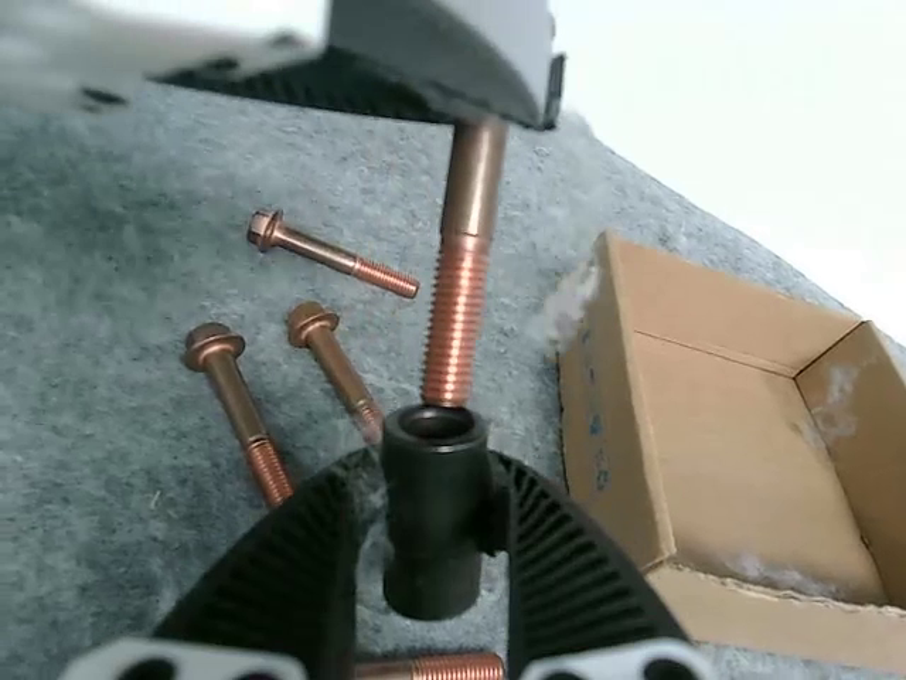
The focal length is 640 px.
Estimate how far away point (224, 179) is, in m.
0.297
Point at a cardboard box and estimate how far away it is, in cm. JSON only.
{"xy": [734, 411], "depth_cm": 31.4}
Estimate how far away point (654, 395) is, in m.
0.302
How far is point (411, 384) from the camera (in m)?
0.255
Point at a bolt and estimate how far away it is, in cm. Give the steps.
Position in the image: (213, 346)
Edge pixels: (198, 325), (285, 472)
Size in pixels = sqrt((285 - 198)^2 + (472 - 325)^2) = 171 px
True size ≈ 6.1 cm
Distance from the camera = focal length * true size / size in pixels = 640 * 6.1 / 171 = 22.8 cm
